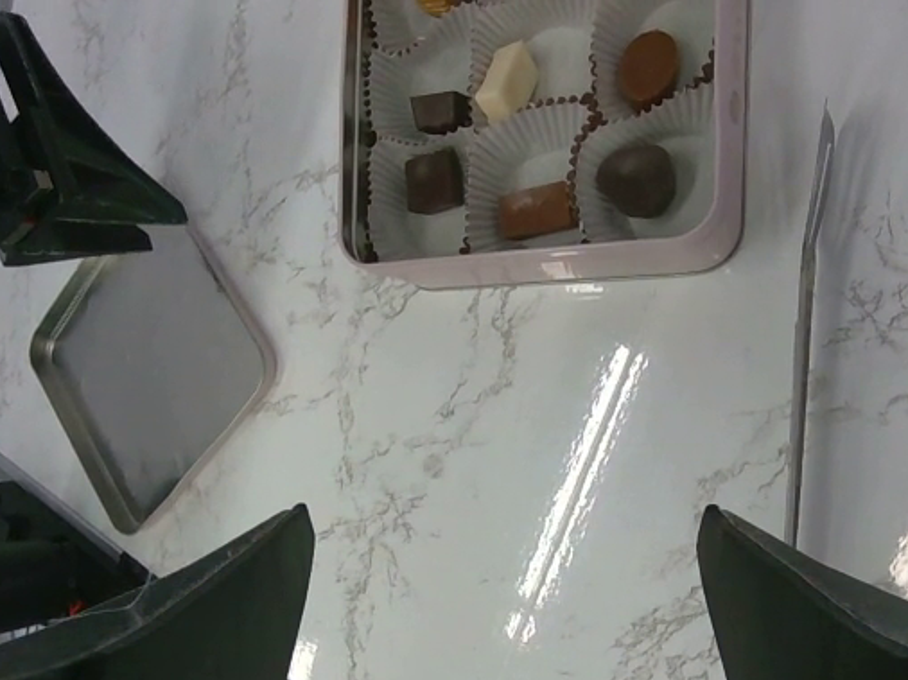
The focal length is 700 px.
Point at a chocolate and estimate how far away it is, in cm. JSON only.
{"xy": [636, 176], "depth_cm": 30.4}
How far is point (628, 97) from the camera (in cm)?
30.5
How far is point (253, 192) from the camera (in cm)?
44.1
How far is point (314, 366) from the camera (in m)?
0.42
